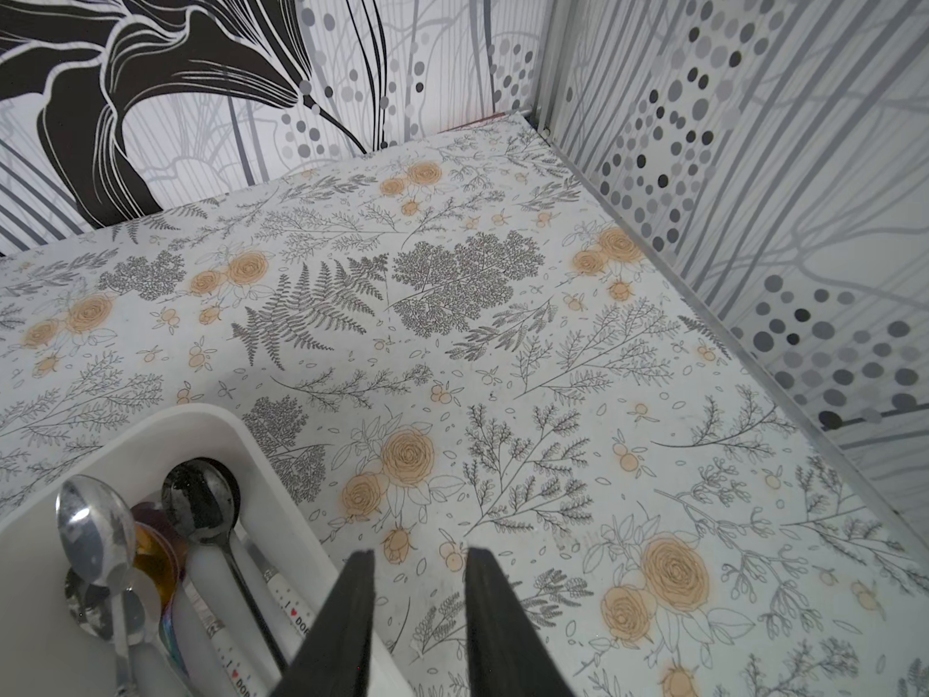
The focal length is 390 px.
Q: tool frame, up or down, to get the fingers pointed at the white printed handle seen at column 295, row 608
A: down
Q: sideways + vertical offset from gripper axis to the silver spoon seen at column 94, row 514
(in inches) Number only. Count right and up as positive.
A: (-6.6, -2.8)
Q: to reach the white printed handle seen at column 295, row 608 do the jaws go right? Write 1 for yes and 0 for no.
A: 0
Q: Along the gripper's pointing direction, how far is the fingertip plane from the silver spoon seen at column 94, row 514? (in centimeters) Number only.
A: 7.9
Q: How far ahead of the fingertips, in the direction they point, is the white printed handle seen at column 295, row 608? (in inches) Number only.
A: 3.2
